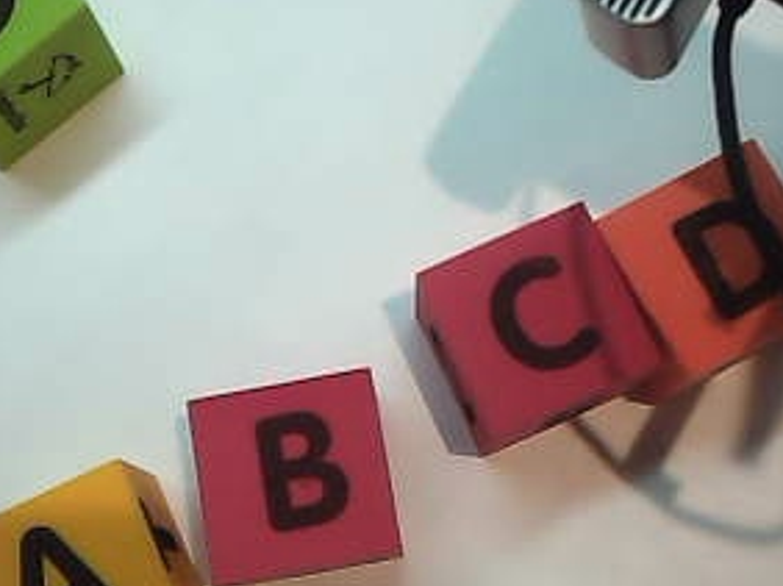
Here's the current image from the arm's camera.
### If the cube at (292, 456) and the block at (6, 48) swapped places, which way would the block at (6, 48) have to move across the image, left or right?
right

### In a top-bottom mirrored copy of this photo, which side shows the block at (6, 48), right or left?
left

### If you slide a card upward over the picture from the bottom, which of the cube at (292, 456) or the block at (6, 48) disappears later?
the block

